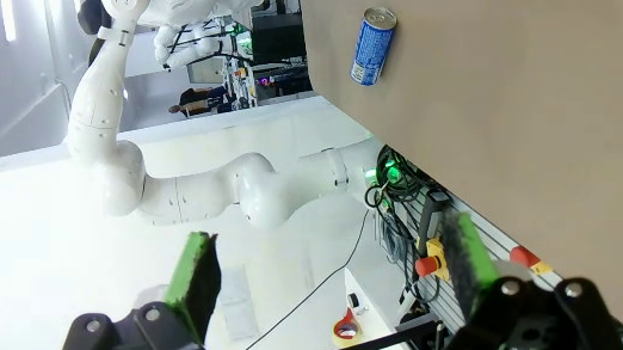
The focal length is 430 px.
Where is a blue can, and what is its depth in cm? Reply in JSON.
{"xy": [374, 47], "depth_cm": 65.9}
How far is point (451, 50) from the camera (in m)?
0.530
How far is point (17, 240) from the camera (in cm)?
167.8
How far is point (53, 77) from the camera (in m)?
3.190
